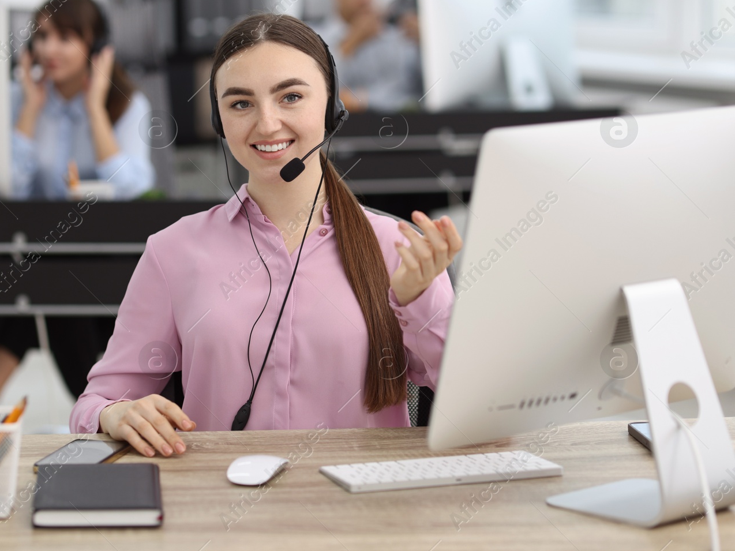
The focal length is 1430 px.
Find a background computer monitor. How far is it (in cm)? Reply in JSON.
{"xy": [488, 29], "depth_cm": 402.0}
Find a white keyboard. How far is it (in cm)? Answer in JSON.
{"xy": [441, 471], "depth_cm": 170.2}
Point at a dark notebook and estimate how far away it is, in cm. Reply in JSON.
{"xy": [99, 495], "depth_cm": 161.2}
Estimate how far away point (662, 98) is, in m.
5.156
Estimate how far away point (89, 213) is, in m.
2.652
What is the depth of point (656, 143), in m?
1.578
